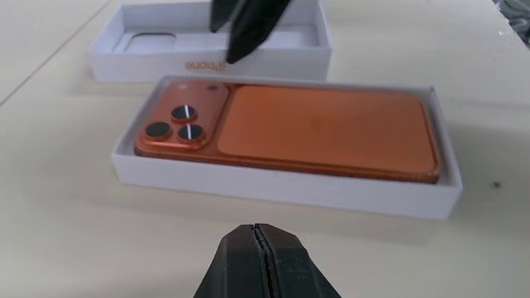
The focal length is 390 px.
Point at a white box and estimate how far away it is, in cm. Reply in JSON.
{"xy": [149, 42], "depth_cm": 32.8}
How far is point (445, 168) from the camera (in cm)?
18.2
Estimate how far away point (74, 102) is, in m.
0.27
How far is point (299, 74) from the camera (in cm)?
26.2
